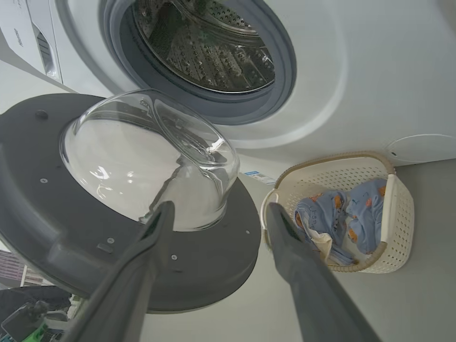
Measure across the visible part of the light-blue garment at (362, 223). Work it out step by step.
Actual size ≈ 13.6 cm
Edge pixels: (360, 251), (367, 181)
Size in pixels = √((367 - 360)² + (251 - 181)²) = 70 px
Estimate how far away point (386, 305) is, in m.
0.406
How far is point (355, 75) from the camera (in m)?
0.288
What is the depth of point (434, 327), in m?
0.342
